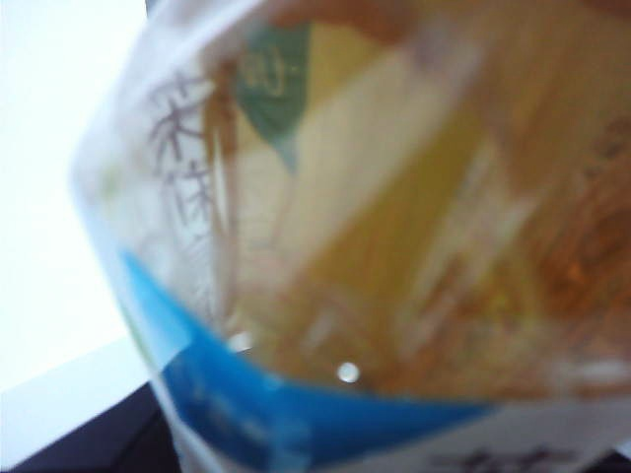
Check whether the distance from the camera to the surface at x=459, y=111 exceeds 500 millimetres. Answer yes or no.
No.
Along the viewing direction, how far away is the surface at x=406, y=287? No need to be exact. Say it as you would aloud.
Two hundred thirty-six millimetres.
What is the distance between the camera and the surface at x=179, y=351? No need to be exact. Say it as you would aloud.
Two hundred eight millimetres.
